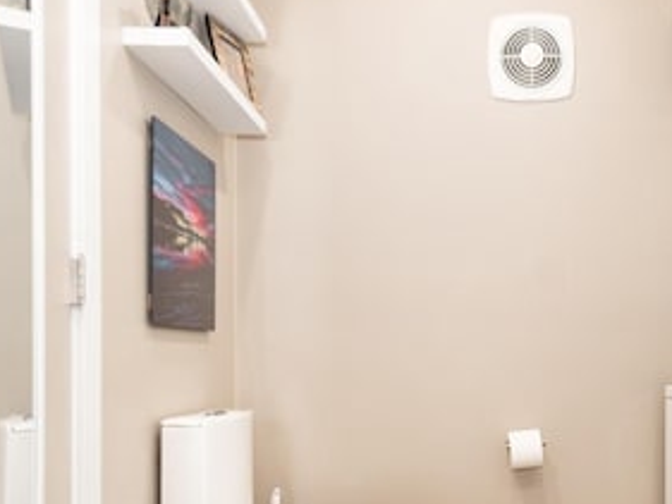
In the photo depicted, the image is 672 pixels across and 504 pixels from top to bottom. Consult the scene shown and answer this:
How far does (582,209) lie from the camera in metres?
2.46

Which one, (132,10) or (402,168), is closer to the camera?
(132,10)

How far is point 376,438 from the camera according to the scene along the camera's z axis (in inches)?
97.8

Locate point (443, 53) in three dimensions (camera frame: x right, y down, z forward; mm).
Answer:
(399, -701, 2611)

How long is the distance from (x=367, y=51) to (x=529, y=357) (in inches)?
48.5

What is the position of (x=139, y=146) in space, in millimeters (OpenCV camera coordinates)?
(-458, -246, 1900)

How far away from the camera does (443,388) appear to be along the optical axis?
2.47 meters

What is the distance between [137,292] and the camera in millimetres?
1825

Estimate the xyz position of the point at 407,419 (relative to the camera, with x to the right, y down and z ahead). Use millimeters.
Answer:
(258, 592, 2474)

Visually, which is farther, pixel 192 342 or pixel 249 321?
pixel 249 321

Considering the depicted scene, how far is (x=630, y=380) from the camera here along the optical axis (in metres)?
2.34

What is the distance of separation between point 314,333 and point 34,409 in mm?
1309

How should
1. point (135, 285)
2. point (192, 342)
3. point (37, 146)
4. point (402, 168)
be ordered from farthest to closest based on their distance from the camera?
point (402, 168)
point (192, 342)
point (135, 285)
point (37, 146)

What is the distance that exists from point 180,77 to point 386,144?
808 millimetres

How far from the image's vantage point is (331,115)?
8.71 ft

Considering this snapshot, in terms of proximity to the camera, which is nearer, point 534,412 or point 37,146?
point 37,146

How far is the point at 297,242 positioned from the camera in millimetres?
2617

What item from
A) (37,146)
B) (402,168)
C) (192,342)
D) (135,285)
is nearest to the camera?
(37,146)

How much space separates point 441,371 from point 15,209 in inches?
61.0

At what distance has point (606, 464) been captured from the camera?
2.32 m

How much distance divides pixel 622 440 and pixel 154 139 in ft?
5.75

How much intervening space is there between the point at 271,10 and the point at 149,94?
0.91 metres

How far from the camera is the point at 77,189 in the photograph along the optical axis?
5.22 feet
